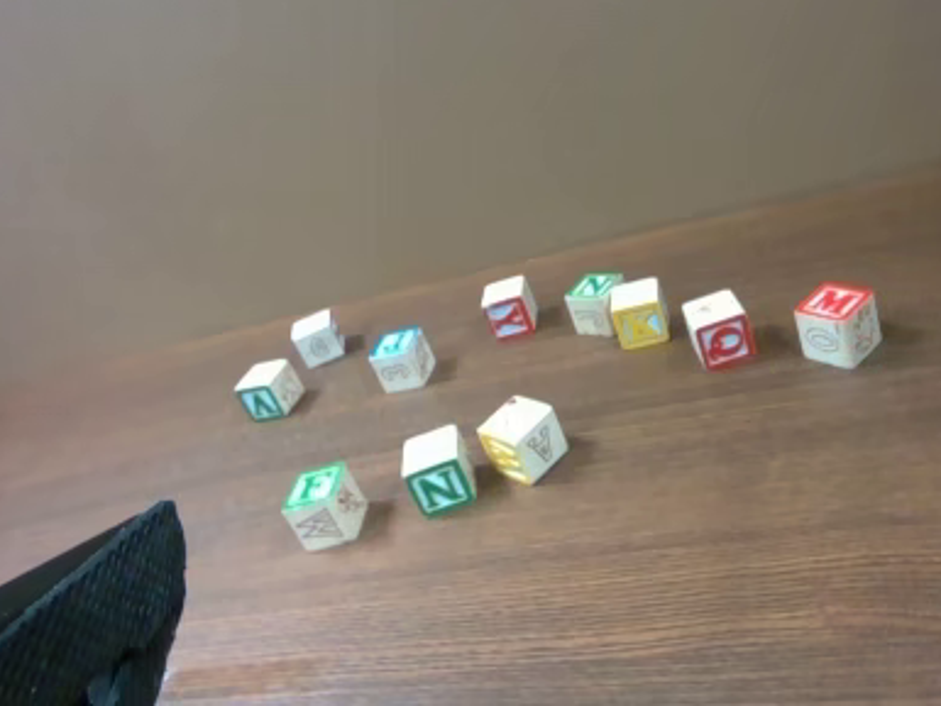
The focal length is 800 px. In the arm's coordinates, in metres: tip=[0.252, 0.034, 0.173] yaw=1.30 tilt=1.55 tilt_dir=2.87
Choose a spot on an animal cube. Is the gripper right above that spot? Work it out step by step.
Animal cube: at (521, 436)
Where the gripper would land: below the picture
Error right in the picture ≈ -0.077 m
Error up in the picture ≈ 0.252 m
Picture right, in the arm's axes = (cos(yaw), sin(yaw)) = (cos(1.30), sin(1.30)) = (0.267, 0.964)
Picture up, in the arm's axes = (-sin(yaw), cos(yaw)) = (-0.964, 0.267)
Move = error right × picture right + error up × picture up = -0.077 × (0.267, 0.964) + 0.252 × (-0.964, 0.267) = (-0.263, -0.007) m
Goal = tip + move = (0.252, 0.034) + (-0.263, -0.007) = (-0.011, 0.027) m
Length of the move = √((-0.263)² + (-0.007)²) = 0.263 m
Lined up (within 0.02 m)? 0.263 ≥ 0.02, so no
